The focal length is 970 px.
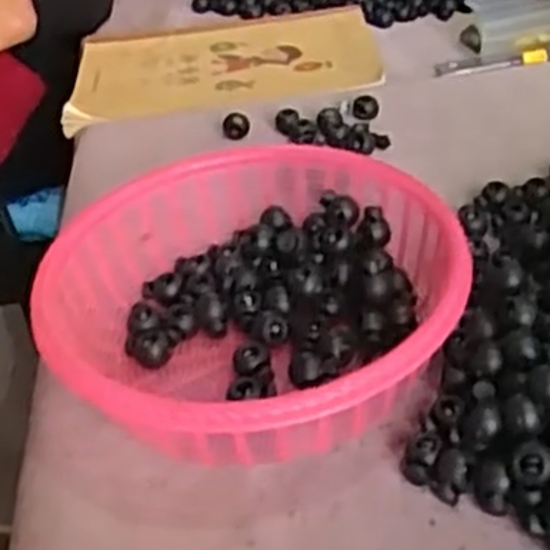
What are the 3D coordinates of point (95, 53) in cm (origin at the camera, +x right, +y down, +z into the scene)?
(-13.5, -16.6, 72.1)

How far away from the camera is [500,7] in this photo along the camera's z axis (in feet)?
2.222

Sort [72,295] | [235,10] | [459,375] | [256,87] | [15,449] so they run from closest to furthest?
[459,375], [72,295], [256,87], [235,10], [15,449]

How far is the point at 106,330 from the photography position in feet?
1.435

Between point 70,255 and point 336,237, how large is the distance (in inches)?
4.63

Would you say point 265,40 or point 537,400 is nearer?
point 537,400

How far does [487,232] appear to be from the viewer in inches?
18.32

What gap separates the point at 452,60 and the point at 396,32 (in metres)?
0.074

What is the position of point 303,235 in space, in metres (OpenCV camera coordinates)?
(0.013, -0.019, 0.450)

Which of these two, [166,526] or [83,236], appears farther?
[83,236]

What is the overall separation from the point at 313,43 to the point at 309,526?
42.4 cm

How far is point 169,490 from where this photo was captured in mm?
371

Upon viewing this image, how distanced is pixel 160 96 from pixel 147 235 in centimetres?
22.3

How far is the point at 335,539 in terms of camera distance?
0.346 metres

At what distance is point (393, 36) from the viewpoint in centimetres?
72.1

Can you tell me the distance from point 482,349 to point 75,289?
17.4cm

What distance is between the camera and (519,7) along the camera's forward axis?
0.674 meters

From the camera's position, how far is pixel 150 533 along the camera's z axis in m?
0.357

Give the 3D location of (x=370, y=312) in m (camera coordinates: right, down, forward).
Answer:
(0.040, 0.015, 0.409)

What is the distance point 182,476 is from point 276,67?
14.35 inches

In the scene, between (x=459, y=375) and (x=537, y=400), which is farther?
(x=459, y=375)

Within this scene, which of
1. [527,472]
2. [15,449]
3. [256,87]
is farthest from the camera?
[15,449]

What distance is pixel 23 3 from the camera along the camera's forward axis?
771 millimetres
